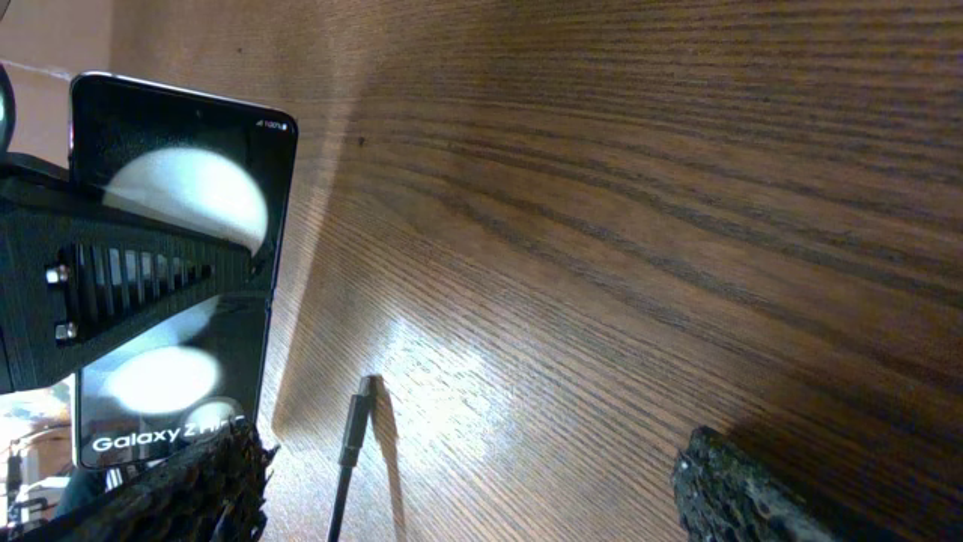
Say whether the arm needs to shift left or right to align with the phone @ column 182, row 152. Use a full sentence.
For alignment with the phone @ column 182, row 152, the direction of travel is left.
Along the approach axis only, how far from the fingertips to the phone @ column 182, row 152? Measure in centimeters. Use a full sentence.
In the gripper's forward direction, the gap from the tips to the phone @ column 182, row 152 measures 10.5 cm.
